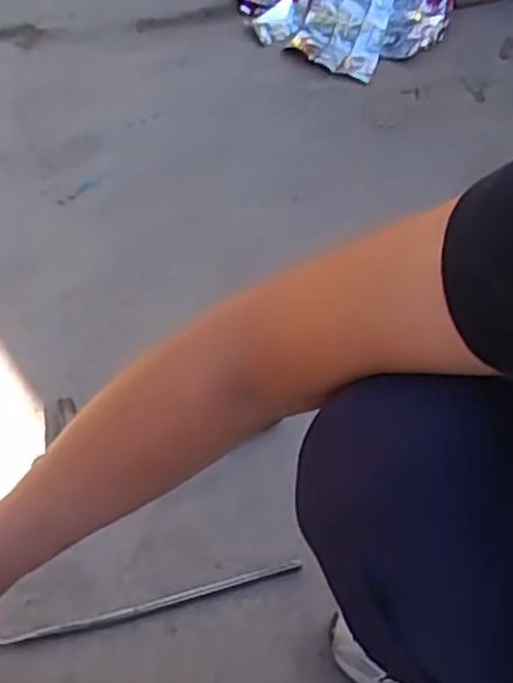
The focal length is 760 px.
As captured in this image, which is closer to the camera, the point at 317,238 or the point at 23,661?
the point at 23,661

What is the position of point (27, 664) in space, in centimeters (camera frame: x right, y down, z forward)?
(-21.0, 29.7, 68.4)

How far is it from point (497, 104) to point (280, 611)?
0.864 meters

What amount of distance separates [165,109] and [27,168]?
0.229 m

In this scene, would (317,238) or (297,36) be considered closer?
(317,238)

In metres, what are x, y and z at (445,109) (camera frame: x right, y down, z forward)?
(0.294, -0.357, 1.192)

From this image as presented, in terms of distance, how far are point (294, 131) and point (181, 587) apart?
69.4 cm

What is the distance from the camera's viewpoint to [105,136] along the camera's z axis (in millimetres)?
1136

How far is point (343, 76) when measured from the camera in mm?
1242

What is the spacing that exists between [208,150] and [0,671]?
0.727m

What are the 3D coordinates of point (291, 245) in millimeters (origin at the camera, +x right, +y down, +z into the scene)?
(47, -123, 999)

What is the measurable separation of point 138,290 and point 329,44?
0.611 m

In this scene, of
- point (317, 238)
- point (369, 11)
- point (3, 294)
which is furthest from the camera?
point (369, 11)

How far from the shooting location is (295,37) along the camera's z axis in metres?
1.290

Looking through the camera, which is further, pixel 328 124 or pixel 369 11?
pixel 369 11

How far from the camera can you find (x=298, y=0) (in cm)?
131.9

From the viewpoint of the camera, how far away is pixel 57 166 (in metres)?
1.083

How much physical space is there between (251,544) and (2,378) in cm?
48.4

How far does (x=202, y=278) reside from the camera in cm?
94.8

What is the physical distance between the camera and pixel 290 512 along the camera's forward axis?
0.767m

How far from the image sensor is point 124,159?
43.00 inches

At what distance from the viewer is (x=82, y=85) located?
1.284 meters

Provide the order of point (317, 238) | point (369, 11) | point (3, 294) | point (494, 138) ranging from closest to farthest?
point (3, 294) → point (317, 238) → point (494, 138) → point (369, 11)
